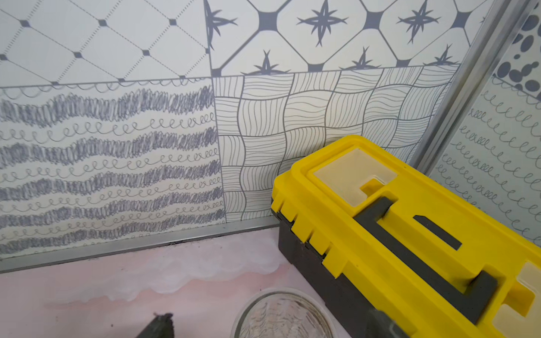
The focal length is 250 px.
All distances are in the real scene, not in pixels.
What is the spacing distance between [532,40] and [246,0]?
37.6cm

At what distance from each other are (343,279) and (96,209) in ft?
1.27

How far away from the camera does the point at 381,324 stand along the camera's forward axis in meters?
0.08

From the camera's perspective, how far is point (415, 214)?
286mm

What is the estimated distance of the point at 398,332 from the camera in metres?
0.08

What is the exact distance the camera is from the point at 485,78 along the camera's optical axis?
1.293 ft

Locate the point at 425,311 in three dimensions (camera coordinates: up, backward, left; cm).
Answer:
(-11.8, -21.8, -13.7)

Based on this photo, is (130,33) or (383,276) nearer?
(383,276)

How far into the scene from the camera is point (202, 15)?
27.9 cm

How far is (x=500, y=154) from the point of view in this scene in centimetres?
38.6

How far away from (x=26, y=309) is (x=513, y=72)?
766mm

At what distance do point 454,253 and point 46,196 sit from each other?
20.92 inches

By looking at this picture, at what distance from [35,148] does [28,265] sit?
0.22 metres

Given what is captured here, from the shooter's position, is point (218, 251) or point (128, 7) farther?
point (218, 251)

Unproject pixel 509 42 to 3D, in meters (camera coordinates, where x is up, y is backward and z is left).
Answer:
(0.164, -0.365, -0.335)

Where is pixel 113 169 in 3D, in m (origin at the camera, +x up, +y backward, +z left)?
(-0.002, -0.364, 0.230)

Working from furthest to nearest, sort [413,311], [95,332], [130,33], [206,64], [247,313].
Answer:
[95,332], [206,64], [130,33], [413,311], [247,313]

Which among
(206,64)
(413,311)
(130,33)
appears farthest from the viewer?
(206,64)

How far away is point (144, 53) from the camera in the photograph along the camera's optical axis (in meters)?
0.29

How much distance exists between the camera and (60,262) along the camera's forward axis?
0.41 meters

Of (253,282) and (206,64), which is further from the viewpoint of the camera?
(253,282)

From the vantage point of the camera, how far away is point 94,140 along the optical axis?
332mm

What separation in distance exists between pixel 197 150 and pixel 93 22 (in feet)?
0.58
